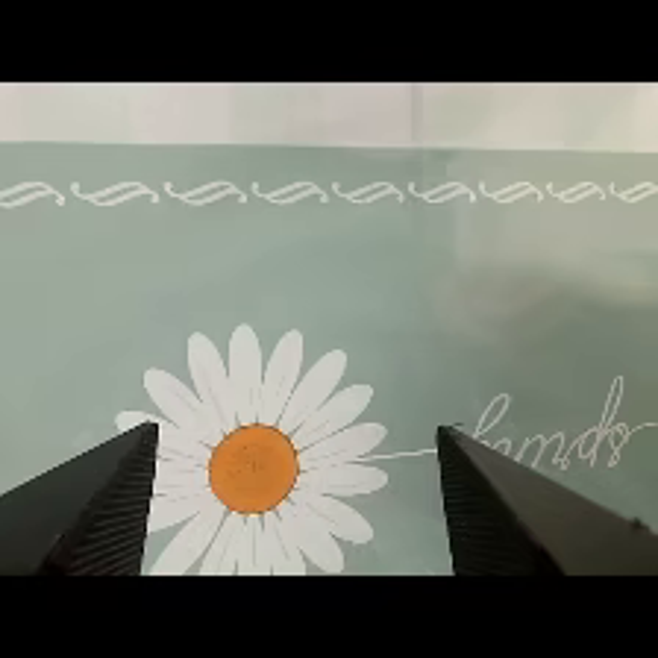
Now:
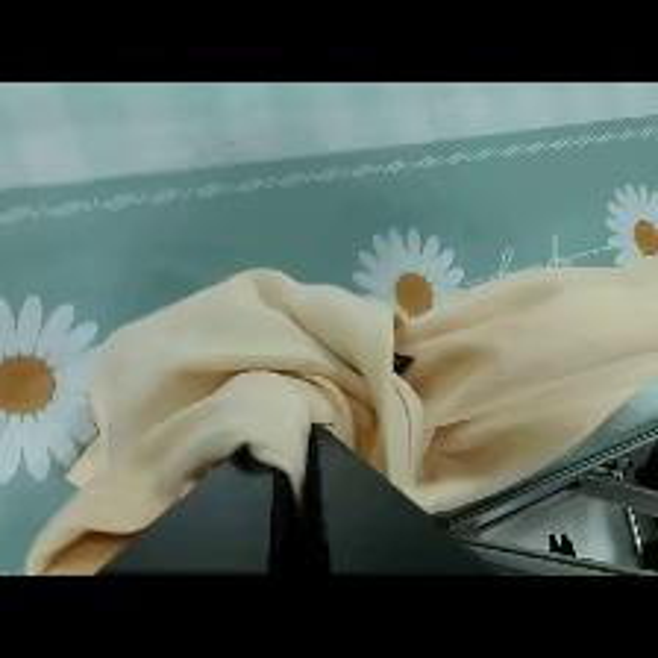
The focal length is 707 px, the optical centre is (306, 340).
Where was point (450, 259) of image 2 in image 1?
out of view
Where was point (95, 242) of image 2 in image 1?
[392, 261]
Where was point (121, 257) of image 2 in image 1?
[424, 289]
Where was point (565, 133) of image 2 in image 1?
out of view
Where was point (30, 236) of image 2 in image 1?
[306, 239]
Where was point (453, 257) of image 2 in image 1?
out of view
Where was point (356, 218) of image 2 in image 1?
out of view
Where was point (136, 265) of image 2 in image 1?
[441, 306]
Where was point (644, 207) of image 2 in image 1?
out of view
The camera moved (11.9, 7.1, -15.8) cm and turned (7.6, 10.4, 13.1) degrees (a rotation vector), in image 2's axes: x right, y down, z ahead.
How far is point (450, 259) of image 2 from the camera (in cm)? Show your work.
In image 1: out of view, so can't triangulate
Depth by eye: about 60.8 cm
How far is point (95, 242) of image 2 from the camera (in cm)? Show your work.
In image 1: (392, 261)
Lens distortion: small
Without the rotation = (392, 261) rotated by (-7.6, -10.4, -13.1) degrees = (255, 352)
Parallax in x = 255 - 95 = 160 px
Pixels from centre = 255 - 306 = -51 px
Depth = (focal length * move right - pixels from centre * move ahead) / parallax = (707 * 11.9 - (-51) * (-15.8)) / 160 = (8413.3 - 805.8) / 160 = 7607.5 / 160 = 47.5 cm
